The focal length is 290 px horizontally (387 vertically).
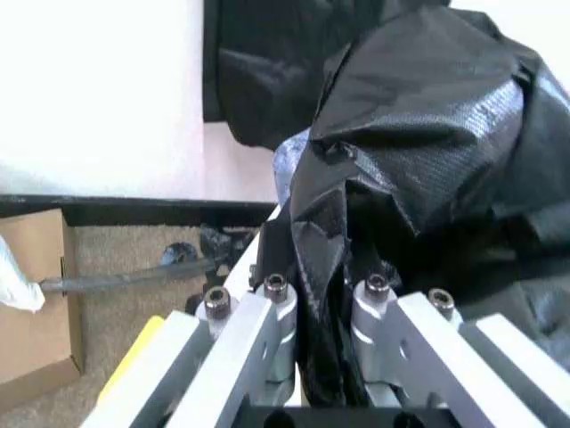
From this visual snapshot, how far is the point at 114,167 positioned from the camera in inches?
17.60

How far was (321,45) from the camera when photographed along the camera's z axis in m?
0.32

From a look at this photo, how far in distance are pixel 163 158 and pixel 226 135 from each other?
0.10 meters

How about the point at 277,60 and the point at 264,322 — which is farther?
the point at 277,60

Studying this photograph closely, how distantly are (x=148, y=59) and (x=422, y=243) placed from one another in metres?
0.37

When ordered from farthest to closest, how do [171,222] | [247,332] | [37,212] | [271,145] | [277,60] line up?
[171,222] > [37,212] > [271,145] > [277,60] > [247,332]

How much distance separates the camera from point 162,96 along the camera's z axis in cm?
39.9

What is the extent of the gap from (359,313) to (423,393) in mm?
23

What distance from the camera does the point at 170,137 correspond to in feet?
1.44

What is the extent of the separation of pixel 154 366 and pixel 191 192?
472mm

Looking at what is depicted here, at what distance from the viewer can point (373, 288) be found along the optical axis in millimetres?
88

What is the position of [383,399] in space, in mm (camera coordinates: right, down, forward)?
(32, 44, 93)

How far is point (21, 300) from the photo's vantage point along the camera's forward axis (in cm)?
34.3

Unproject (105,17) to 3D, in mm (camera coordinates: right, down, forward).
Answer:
(-208, -172, 329)

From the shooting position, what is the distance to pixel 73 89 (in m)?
0.37

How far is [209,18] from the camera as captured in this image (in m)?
0.32

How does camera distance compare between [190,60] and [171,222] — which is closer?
[190,60]

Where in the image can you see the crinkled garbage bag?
(427, 134)
